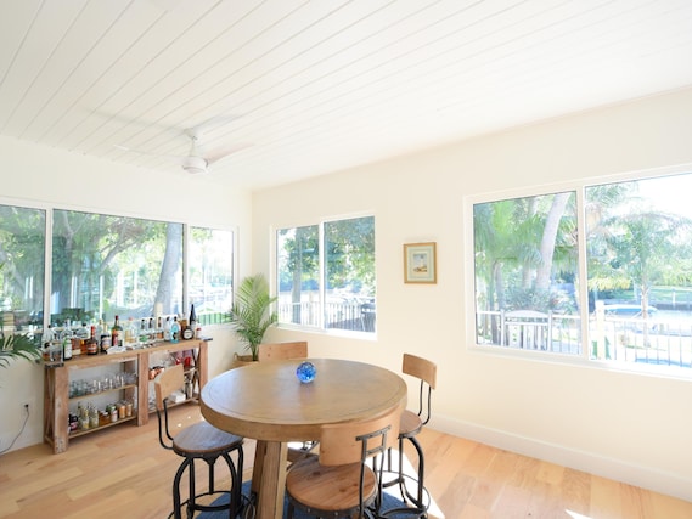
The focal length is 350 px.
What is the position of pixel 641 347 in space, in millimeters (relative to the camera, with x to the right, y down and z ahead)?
(2133, 635, 2634)

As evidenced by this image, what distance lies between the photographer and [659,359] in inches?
101

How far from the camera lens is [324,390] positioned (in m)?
1.91

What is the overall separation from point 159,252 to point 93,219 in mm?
744

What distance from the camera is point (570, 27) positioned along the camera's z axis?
5.68 feet

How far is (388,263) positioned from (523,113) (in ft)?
5.74

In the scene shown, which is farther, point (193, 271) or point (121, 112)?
point (193, 271)

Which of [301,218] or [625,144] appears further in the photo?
[301,218]

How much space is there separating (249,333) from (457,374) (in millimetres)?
2548

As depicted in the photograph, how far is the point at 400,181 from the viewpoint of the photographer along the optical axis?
3.60 meters

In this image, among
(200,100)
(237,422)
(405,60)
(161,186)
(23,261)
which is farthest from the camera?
(161,186)

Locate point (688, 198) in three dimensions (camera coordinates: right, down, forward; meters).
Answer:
(2.34, -0.42, 2.51)

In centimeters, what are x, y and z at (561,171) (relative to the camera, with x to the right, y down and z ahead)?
(167, -68, 279)

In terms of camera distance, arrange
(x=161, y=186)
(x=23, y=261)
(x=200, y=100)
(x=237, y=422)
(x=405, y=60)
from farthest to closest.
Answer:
(x=161, y=186), (x=23, y=261), (x=200, y=100), (x=405, y=60), (x=237, y=422)

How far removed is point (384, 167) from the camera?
147 inches

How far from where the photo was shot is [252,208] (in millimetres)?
4959

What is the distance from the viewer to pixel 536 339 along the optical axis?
9.78 feet

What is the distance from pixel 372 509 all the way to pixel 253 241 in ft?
12.3

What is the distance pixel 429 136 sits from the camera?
10.2ft

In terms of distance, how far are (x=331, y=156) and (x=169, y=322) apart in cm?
262

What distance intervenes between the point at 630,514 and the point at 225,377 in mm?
2591

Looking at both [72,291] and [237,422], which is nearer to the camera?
[237,422]

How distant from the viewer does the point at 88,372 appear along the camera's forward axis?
326 centimetres
